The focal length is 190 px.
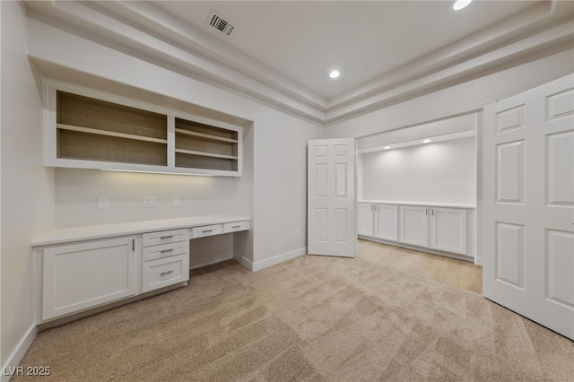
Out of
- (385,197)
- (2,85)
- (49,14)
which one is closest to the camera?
(2,85)

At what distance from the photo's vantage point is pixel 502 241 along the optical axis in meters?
2.07

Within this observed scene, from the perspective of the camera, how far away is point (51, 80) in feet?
6.11

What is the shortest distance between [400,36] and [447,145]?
112 inches

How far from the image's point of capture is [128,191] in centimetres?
245

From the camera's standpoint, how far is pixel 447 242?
355cm

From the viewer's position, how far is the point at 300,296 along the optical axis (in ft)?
7.38

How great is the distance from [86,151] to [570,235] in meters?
4.75

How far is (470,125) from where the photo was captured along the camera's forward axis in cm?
328

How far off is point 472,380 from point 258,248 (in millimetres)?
2427

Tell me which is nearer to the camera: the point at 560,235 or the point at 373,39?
the point at 560,235

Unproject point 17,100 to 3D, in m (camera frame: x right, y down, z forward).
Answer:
(-1.95, -0.65, 1.40)

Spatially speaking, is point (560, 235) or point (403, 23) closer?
point (560, 235)

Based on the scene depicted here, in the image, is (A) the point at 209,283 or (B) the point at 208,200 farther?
(B) the point at 208,200

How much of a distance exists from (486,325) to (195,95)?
3857 millimetres

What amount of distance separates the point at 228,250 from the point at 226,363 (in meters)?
2.10

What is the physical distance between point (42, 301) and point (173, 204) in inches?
57.1

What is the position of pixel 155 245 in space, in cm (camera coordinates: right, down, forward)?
(-147, 61, 218)

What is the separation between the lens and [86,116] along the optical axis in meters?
2.20

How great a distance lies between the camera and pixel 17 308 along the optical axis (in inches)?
54.2

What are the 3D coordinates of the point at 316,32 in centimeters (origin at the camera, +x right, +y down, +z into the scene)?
(32, -176, 216)

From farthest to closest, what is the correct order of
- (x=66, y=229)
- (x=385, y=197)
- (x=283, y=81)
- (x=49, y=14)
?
1. (x=385, y=197)
2. (x=283, y=81)
3. (x=66, y=229)
4. (x=49, y=14)

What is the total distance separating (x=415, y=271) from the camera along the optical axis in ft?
9.70
